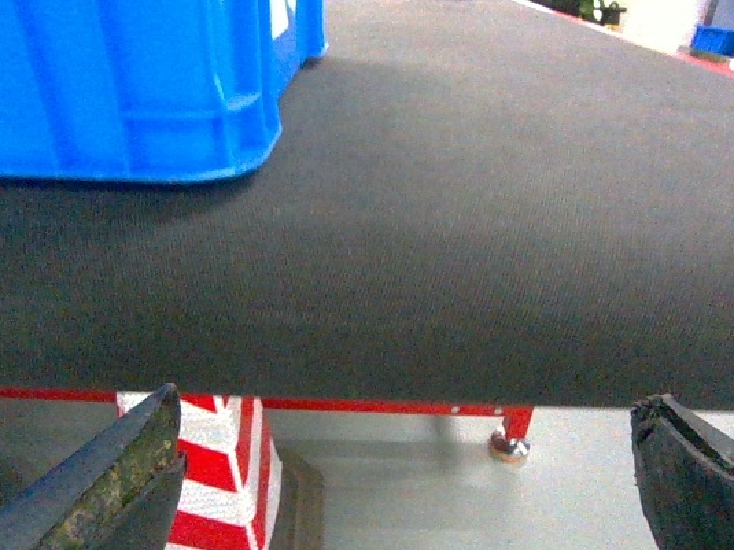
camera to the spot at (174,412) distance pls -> Somewhere near 3.7 in.
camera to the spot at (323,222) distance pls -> Somewhere near 9.0 in.
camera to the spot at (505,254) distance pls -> Somewhere near 8.7 in.
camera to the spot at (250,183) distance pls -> Somewhere near 10.1 in.
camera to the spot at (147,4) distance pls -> Somewhere near 8.2 in.
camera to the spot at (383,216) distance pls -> Somewhere near 9.3 in.
